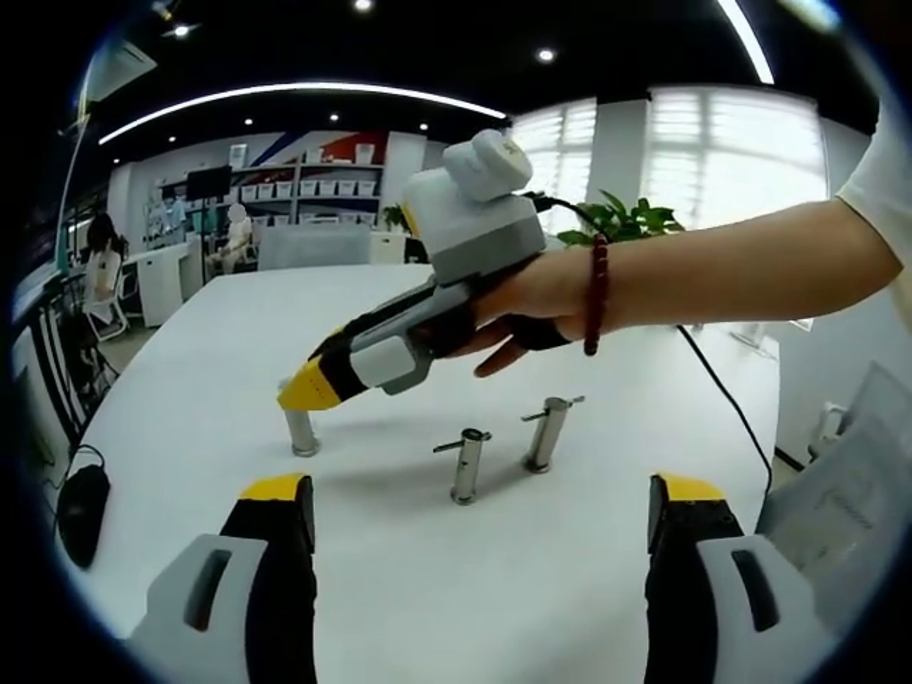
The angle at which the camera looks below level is 23 degrees.
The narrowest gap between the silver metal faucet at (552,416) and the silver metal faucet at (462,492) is 49 mm.
